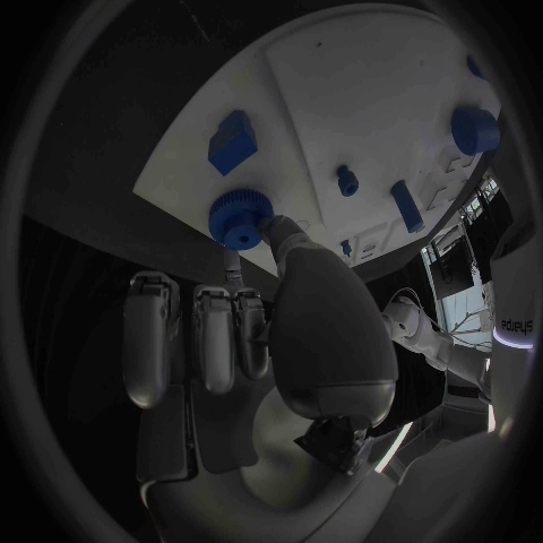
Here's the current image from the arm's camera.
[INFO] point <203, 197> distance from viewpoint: 0.110 meters
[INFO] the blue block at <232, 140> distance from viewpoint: 0.055 meters
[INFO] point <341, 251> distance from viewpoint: 0.251 meters
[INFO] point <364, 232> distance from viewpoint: 0.201 meters
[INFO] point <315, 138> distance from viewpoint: 0.071 meters
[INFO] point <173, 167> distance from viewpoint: 0.081 meters
